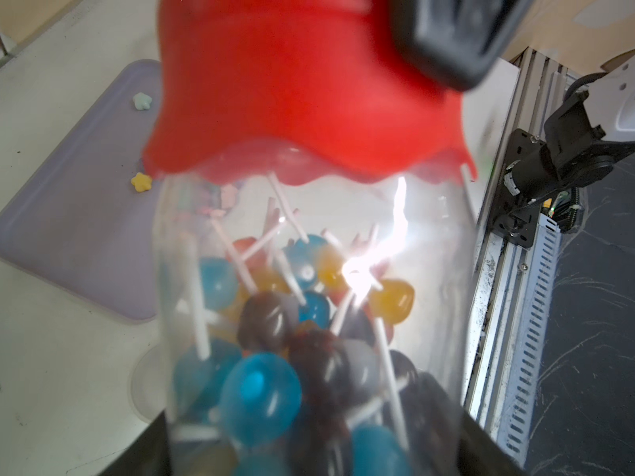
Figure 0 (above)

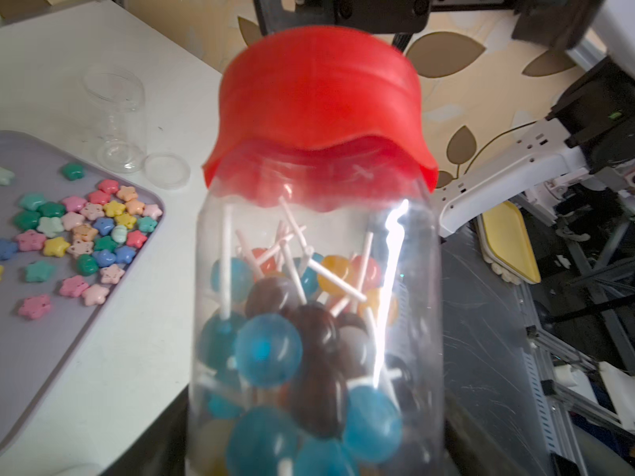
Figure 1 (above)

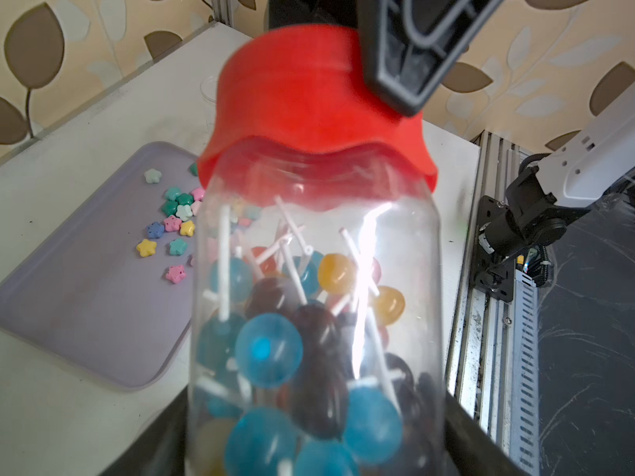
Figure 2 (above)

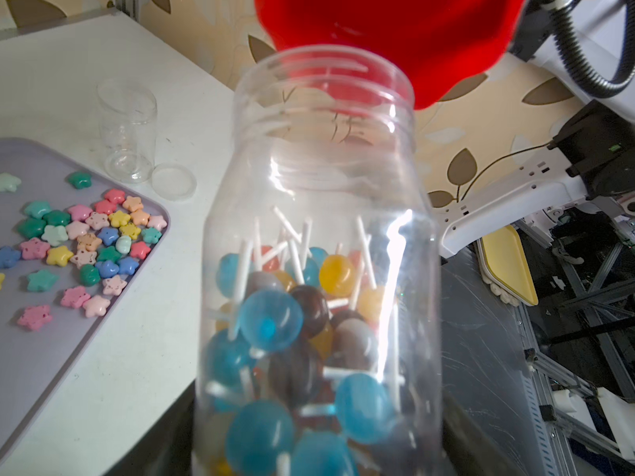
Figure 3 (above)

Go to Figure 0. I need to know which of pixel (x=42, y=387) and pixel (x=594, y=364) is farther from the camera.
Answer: pixel (x=594, y=364)
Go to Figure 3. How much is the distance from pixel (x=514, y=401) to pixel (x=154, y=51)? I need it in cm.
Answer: 104.6 cm
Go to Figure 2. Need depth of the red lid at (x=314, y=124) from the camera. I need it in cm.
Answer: 6.6 cm
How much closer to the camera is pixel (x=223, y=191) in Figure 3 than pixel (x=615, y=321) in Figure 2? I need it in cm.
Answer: 38.3 cm
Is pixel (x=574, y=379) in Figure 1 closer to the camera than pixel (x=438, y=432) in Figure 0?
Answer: no
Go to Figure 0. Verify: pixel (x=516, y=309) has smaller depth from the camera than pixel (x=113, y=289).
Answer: no
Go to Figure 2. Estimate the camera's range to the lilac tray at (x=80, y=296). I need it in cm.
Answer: 32.6 cm
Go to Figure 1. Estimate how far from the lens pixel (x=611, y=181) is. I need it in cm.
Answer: 65.9 cm
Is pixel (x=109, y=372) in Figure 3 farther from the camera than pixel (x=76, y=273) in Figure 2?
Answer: no
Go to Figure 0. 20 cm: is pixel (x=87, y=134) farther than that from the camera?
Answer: yes
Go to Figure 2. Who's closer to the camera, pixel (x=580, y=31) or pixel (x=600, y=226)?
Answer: pixel (x=580, y=31)
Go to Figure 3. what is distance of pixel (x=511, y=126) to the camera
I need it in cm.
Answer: 60.6 cm
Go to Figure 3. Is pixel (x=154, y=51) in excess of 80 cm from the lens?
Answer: no
